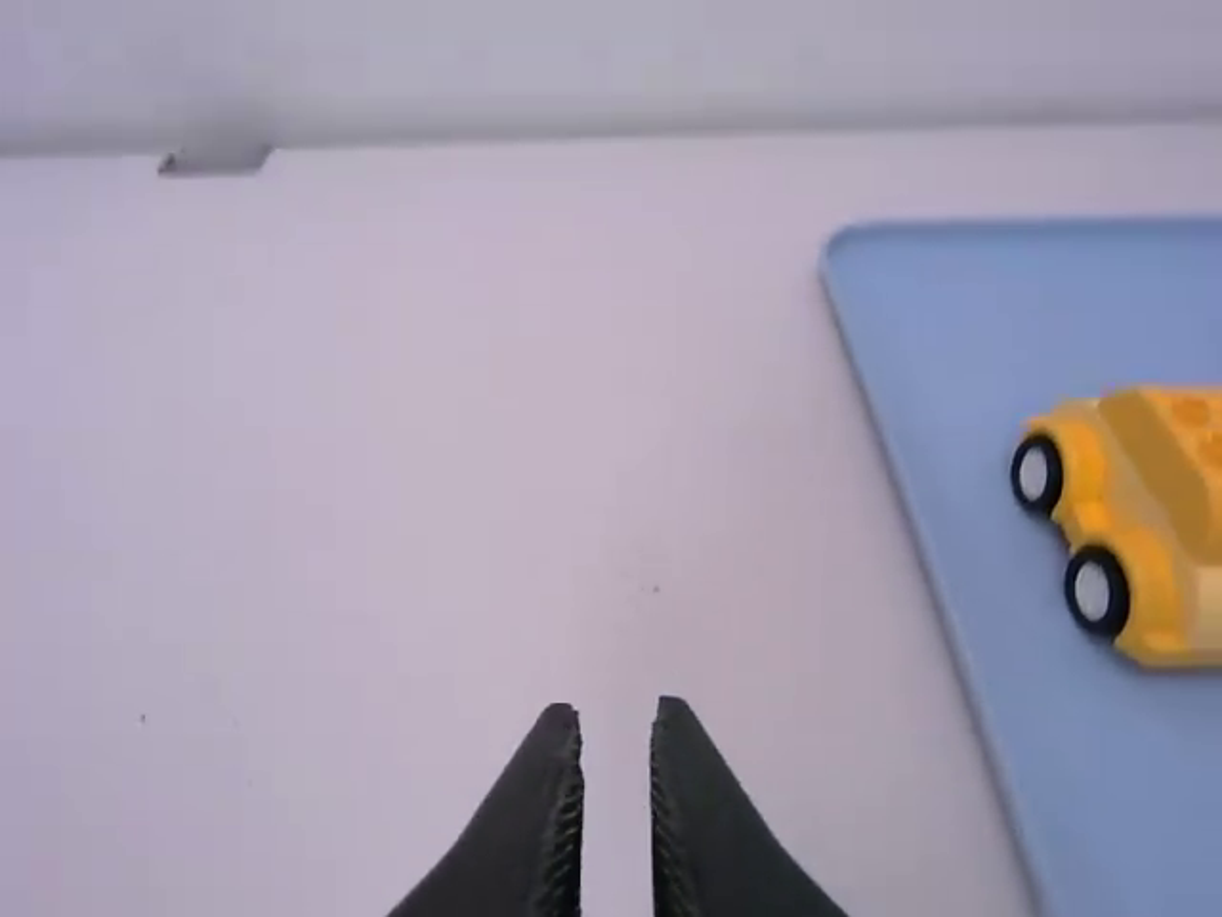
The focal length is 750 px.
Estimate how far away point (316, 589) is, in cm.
25.9
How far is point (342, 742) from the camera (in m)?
0.224
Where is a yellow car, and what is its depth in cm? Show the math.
Pixel: (1121, 469)
Opposite edges: (1116, 394), (1116, 646)
Span in the image = 646 - 394 = 252 px
True span ≈ 8.1 cm
Depth = focal length * true span / span in the image = 750 * 8.1 / 252 = 24.1 cm
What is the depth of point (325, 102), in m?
0.495
